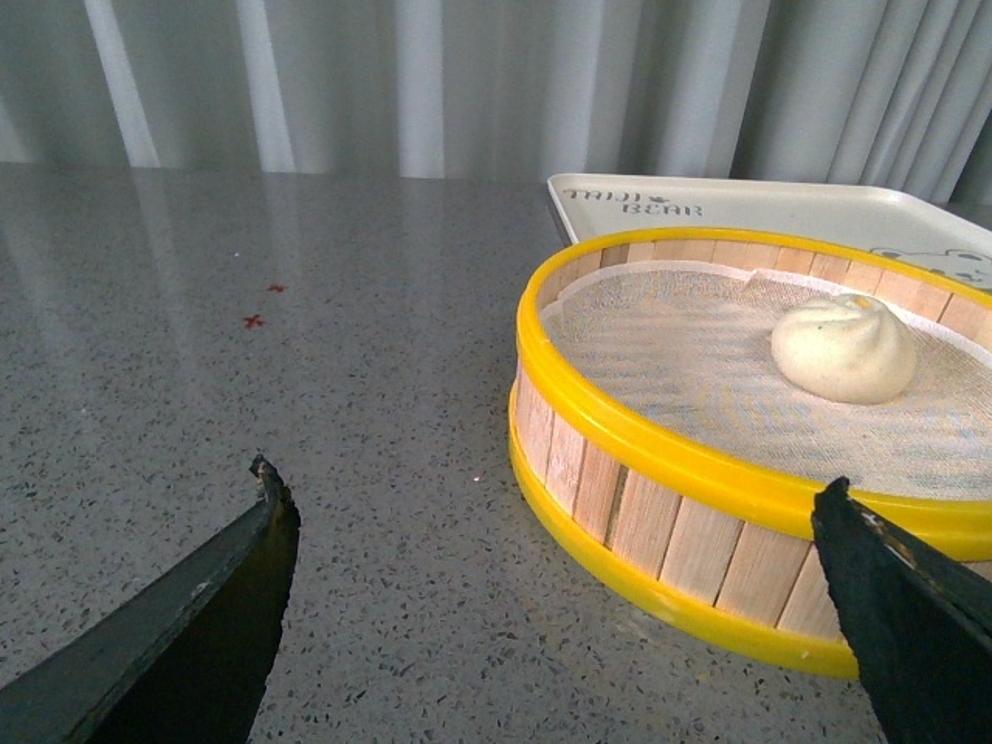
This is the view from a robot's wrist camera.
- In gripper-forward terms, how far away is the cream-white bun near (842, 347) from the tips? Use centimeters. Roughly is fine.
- 15 centimeters
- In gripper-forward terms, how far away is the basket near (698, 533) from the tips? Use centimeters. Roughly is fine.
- 6 centimeters
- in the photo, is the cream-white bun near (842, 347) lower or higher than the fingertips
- higher
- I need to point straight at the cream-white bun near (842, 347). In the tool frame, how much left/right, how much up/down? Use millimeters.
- 137 millimeters to the right and 48 millimeters down
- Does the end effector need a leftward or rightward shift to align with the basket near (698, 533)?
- right
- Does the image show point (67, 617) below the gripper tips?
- yes
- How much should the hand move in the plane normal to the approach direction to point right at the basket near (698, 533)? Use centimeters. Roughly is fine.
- 5 centimeters to the right and 6 centimeters down
